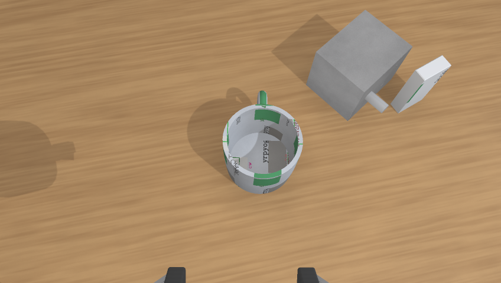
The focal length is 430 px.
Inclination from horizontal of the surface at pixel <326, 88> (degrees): 90°
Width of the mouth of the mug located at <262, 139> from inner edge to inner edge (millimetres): 72 mm
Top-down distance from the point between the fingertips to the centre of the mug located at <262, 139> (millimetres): 151 mm
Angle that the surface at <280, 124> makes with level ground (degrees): 89°
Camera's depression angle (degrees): 68°
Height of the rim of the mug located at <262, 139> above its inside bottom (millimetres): 60 mm
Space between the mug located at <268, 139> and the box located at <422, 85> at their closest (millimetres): 138 mm
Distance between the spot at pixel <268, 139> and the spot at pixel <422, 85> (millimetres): 178 mm
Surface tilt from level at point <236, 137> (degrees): 86°
